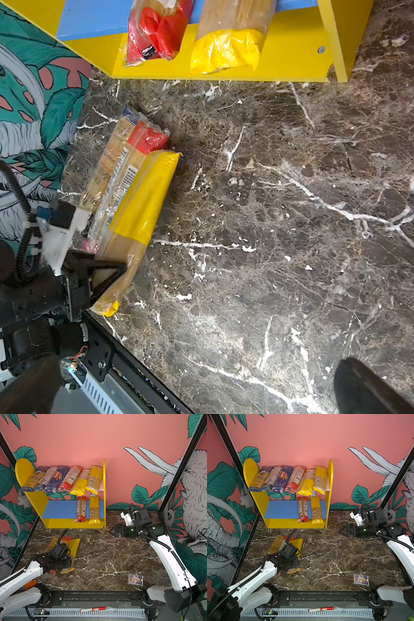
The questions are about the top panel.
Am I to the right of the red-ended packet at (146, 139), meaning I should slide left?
yes
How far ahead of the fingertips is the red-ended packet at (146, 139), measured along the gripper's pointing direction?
42.7 cm
